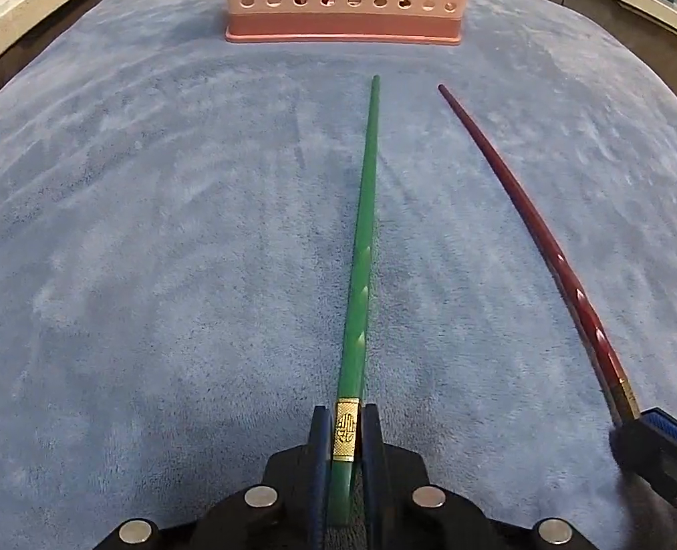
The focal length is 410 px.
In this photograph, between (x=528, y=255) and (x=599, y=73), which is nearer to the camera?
(x=528, y=255)

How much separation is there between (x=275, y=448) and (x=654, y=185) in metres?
0.28

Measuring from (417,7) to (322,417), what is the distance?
0.951ft

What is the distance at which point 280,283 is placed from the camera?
151 millimetres

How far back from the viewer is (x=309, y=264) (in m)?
0.16

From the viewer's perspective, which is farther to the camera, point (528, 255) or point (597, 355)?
point (528, 255)

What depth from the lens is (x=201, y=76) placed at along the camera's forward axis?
0.23m

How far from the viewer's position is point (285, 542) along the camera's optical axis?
6.3 cm

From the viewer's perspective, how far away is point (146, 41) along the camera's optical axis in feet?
0.89

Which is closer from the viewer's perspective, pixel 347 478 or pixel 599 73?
pixel 347 478

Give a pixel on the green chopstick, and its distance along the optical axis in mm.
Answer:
(361, 250), 158 mm

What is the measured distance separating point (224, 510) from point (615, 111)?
0.36 m

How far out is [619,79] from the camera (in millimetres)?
307

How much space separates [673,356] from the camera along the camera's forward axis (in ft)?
0.47

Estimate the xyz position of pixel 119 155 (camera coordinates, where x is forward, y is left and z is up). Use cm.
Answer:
(18.8, 11.4, 6.5)

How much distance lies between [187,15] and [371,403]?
36.8 centimetres

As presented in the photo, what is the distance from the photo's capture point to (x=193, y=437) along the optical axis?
11.8 centimetres

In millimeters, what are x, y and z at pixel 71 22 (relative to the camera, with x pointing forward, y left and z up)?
(383, 352, 345)
